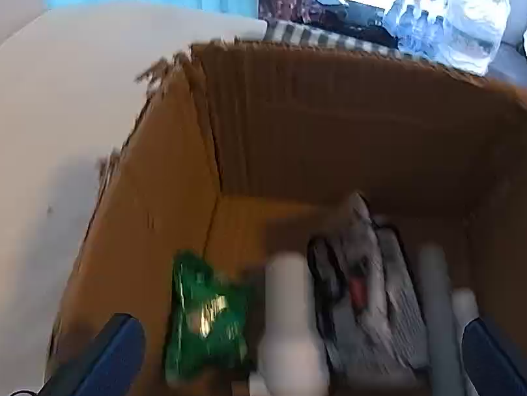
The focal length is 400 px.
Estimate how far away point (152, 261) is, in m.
0.188
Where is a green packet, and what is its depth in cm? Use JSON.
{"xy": [204, 327], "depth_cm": 21.8}
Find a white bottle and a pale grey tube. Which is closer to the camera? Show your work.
White bottle: pixel (292, 346), depth: about 21.7 cm
Pale grey tube: pixel (439, 333), depth: about 24.6 cm
Depths: 21.7 < 24.6
Closer to the camera: white bottle
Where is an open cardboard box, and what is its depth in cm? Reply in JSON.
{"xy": [357, 124], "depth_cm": 22.7}
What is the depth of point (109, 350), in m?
0.085
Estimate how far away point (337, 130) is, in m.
0.232
